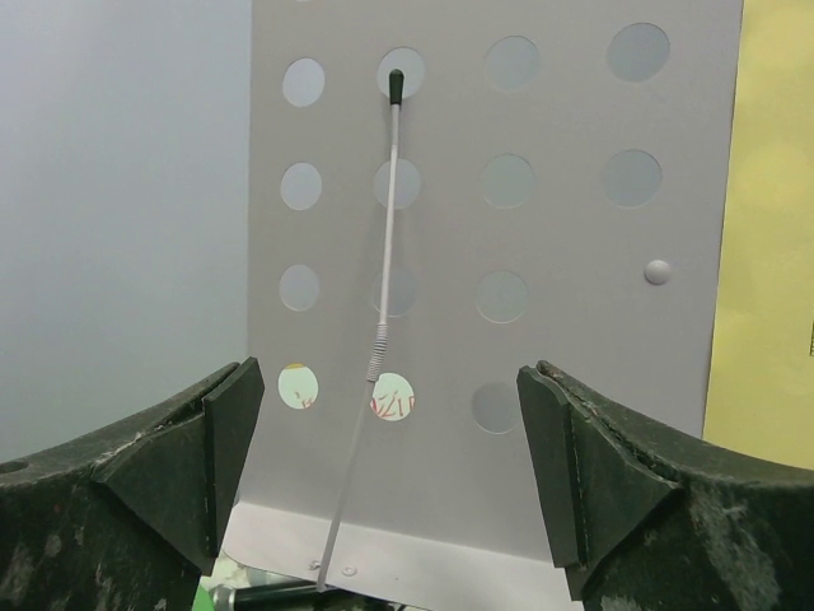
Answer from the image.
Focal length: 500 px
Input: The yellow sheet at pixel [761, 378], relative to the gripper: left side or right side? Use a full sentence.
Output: Relative to the end effector, the yellow sheet at pixel [761, 378] falls on the right.
